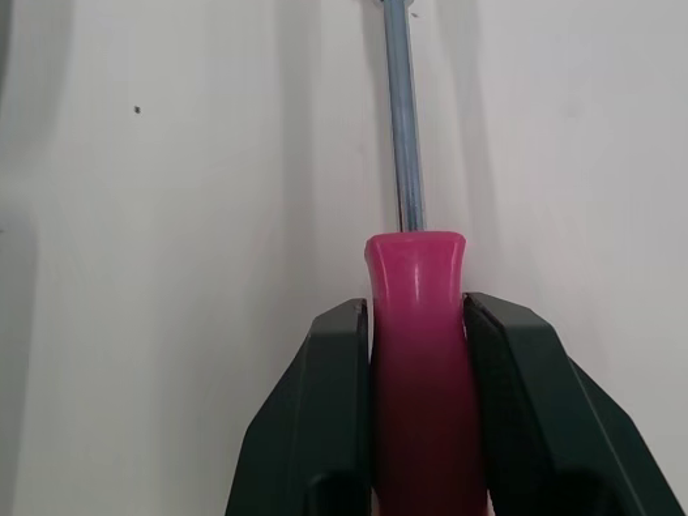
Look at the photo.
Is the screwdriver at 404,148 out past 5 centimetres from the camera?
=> yes
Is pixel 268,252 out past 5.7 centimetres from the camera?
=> yes
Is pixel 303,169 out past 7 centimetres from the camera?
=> yes
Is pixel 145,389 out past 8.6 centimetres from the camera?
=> yes
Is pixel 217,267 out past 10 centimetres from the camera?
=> yes
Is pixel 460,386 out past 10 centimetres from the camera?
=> no
